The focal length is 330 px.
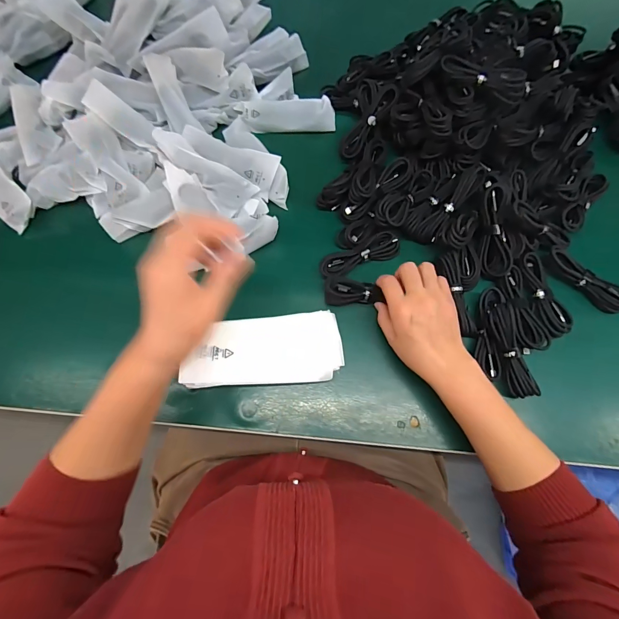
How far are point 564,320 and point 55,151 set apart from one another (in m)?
0.717

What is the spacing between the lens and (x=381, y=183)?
451mm

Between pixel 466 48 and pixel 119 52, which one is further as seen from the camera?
pixel 119 52

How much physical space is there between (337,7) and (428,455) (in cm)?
109.0

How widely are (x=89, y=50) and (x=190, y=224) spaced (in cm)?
46.0

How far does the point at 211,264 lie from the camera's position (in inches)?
10.63

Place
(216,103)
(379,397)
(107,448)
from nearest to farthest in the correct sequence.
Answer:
1. (107,448)
2. (379,397)
3. (216,103)

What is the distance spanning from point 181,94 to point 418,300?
44.8 centimetres

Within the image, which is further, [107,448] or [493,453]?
[493,453]

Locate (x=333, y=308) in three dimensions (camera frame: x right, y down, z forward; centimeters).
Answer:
(3.1, -0.2, 42.9)

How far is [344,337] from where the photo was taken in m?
0.419

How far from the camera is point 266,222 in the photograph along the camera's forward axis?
0.431 metres

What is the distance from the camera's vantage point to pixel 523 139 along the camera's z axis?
1.437ft

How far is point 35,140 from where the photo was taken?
45.8cm

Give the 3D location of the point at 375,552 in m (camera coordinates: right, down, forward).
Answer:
(0.043, 0.159, 0.216)

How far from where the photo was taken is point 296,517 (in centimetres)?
23.5

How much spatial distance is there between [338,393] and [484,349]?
18.5 centimetres

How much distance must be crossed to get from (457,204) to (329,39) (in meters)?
0.765

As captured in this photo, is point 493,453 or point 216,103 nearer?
point 493,453

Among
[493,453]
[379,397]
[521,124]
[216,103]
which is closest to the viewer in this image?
[493,453]

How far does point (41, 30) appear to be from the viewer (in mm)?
571

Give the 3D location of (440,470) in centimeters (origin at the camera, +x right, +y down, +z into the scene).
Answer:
(20.0, 24.6, 50.4)

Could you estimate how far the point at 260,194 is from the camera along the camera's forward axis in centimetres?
46.2
